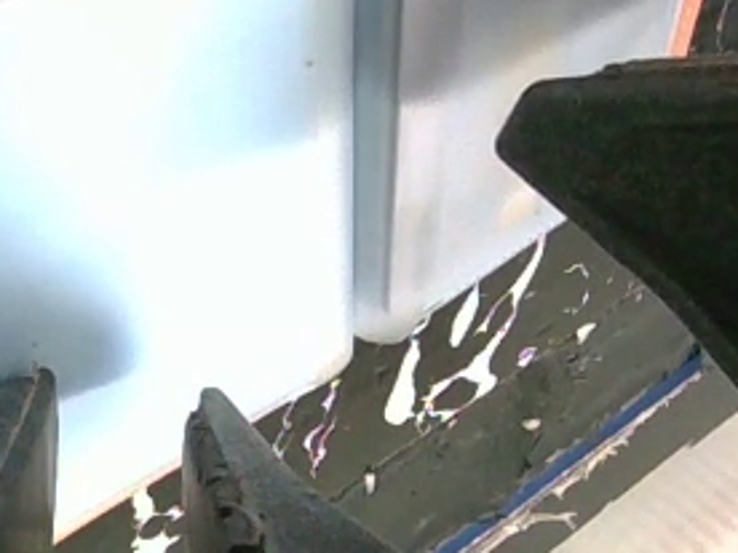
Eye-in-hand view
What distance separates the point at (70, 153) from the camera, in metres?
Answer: 0.121 metres
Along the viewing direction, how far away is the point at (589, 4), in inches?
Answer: 6.8 inches
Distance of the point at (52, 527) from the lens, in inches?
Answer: 6.1 inches
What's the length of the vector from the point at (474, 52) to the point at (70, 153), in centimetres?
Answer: 6.1 centimetres
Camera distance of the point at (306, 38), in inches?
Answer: 5.4 inches
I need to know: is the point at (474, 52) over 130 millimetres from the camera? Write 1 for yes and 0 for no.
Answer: 1
